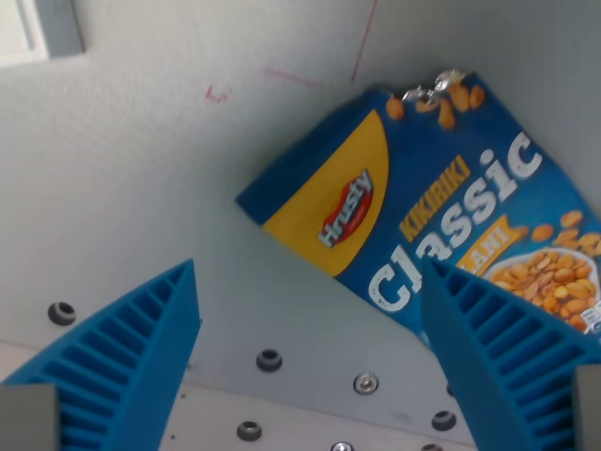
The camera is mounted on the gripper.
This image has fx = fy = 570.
quick q: the surface at (248, 206) under 0.7 meters from the cam? True or false?
Answer: true
Not the pixel distance, the real one: how far is the surface at (300, 160) from the surface at (381, 23)?
Answer: 0.086 meters
Check whether the surface at (381, 23) lies at a greater depth than the surface at (298, 319). True or false?
Answer: false
Need to know the nearer one: the surface at (374, 375) or the surface at (186, 113).
Answer: the surface at (186, 113)
